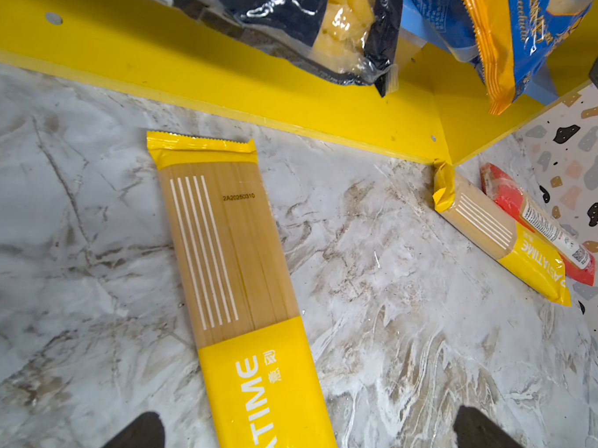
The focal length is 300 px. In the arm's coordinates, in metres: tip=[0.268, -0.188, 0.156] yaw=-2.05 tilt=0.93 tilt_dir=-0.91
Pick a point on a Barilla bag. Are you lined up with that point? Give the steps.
Barilla bag: at (329, 26)
Where the gripper would land if lowered vertically: (210, 403)
Error right in the image ≈ 0.008 m
Error up in the image ≈ 0.172 m
Image right, in the arm's axes = (cos(yaw), sin(yaw)) = (cos(-2.05), sin(-2.05)) = (-0.461, -0.887)
Image up, in the arm's axes = (-sin(yaw), cos(yaw)) = (0.887, -0.461)
Move = error right × image right + error up × image up = 0.008 × (-0.461, -0.887) + 0.172 × (0.887, -0.461) = (0.149, -0.086) m
Goal = tip + move = (0.268, -0.188) + (0.149, -0.086) = (0.417, -0.274) m
Distance to move = √(0.149² + (-0.086)²) = 0.172 m
Lined up (within 0.02 m)? 0.172 ≥ 0.02, so no
